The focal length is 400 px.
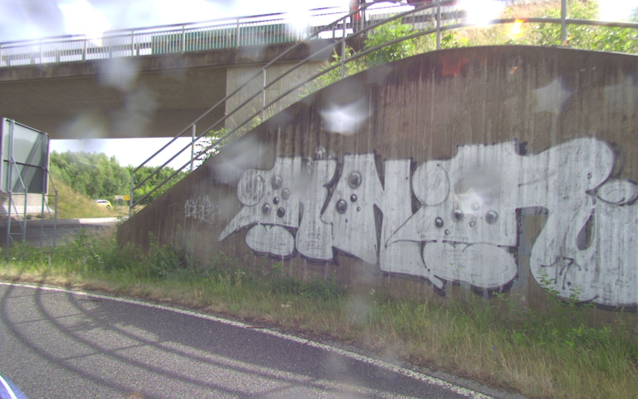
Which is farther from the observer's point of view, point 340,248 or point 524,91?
point 340,248

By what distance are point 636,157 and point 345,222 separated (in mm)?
4058

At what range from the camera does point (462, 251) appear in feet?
18.3

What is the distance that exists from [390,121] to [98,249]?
24.9ft

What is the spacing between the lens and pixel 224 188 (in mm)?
8423

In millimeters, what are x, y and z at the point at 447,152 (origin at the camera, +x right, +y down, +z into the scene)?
(1872, -663, 5801)

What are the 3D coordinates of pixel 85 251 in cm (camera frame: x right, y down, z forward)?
(-531, 115, 938)

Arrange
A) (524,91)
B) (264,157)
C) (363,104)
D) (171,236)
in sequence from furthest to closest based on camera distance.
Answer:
(171,236) → (264,157) → (363,104) → (524,91)

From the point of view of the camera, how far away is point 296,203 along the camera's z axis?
7.47 metres

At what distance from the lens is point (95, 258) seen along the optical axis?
9.50 m

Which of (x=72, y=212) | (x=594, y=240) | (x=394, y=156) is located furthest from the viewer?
(x=72, y=212)

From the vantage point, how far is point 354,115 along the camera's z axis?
683 cm

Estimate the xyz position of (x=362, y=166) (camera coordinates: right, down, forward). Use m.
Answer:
(0.73, -0.54, 6.70)

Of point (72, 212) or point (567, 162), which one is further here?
point (72, 212)

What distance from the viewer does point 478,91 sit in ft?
18.2

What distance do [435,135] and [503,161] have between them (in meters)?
1.06

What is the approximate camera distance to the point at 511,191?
17.1 ft

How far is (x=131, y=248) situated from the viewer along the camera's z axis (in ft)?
29.8

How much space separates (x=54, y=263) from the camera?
32.6 feet

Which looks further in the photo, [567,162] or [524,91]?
[524,91]

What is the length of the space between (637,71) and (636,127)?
622mm

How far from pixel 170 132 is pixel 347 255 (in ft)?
62.8

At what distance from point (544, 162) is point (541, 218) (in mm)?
678
